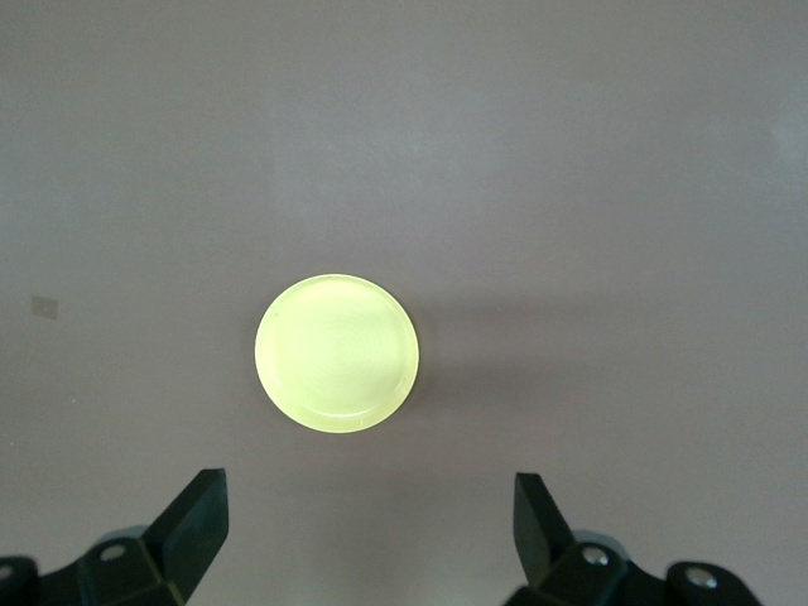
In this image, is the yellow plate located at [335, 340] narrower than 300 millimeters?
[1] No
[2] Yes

[2]

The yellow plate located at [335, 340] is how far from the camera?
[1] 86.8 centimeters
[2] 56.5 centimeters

[2]

